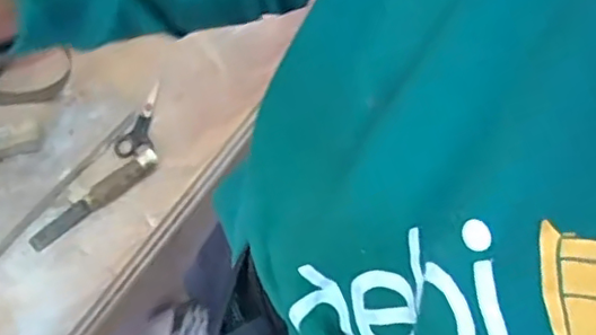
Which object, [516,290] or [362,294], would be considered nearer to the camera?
[516,290]

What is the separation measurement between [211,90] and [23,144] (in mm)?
286

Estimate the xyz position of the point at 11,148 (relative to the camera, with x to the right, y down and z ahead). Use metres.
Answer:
(-0.406, -0.027, 0.931)

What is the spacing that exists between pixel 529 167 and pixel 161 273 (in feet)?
4.003

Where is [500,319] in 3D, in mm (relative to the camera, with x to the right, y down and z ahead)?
(79, 59, 259)

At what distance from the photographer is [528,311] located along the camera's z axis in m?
0.250

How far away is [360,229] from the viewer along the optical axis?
0.347m

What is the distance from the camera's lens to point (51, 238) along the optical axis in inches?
35.65

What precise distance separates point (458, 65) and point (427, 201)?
0.201 feet

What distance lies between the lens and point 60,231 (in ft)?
2.981

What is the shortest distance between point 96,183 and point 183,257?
488 mm

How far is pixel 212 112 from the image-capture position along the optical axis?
3.354 feet

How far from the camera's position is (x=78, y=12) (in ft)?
1.107

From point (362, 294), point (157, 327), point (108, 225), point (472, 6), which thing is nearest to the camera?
point (472, 6)

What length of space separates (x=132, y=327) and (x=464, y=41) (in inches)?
48.82

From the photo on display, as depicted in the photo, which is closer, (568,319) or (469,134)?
(568,319)

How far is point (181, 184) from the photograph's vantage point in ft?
3.235

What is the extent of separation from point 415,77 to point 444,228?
0.225ft

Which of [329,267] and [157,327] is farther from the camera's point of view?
[157,327]

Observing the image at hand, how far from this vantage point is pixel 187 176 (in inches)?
39.05

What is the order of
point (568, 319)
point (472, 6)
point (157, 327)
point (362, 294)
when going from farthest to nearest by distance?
point (157, 327)
point (362, 294)
point (472, 6)
point (568, 319)

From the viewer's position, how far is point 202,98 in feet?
3.338

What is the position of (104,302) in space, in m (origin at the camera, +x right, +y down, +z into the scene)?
(-0.258, 0.180, 0.875)
